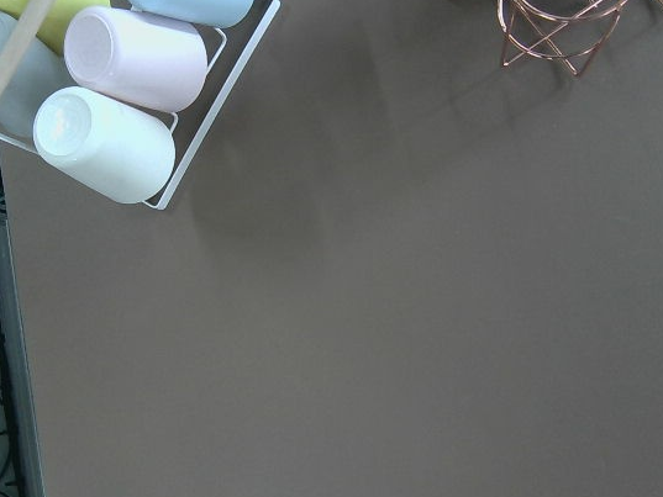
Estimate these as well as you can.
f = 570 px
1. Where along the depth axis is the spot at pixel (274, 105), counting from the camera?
52.7 centimeters
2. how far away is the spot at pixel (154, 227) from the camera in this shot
54.0 centimeters
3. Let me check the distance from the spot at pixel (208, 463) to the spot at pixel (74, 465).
13.4 centimeters
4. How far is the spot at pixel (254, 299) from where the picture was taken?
51.5 centimeters
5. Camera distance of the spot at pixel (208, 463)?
50.9 centimeters
